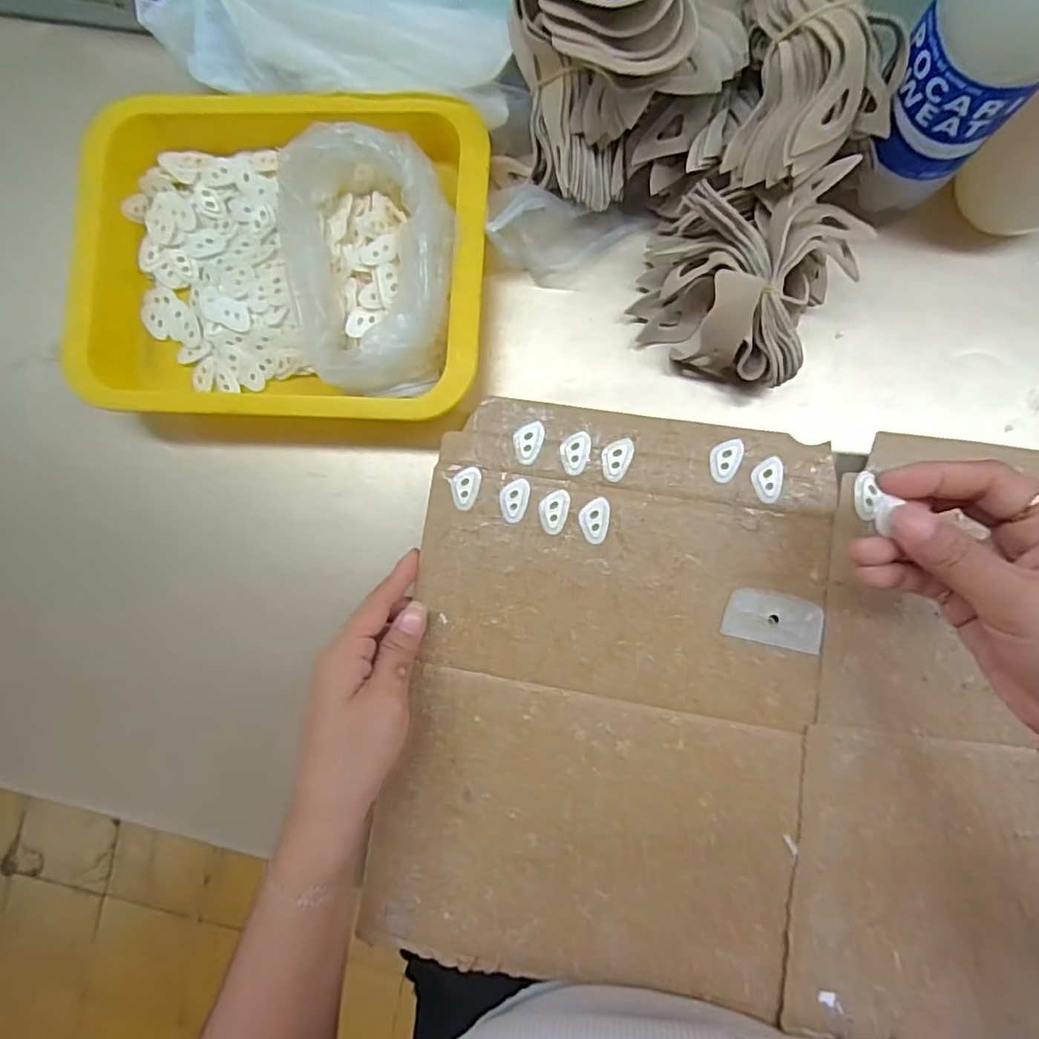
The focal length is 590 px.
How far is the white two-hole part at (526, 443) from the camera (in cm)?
34.4
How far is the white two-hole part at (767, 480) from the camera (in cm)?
32.8
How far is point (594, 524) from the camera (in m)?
0.334
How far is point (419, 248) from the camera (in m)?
0.329
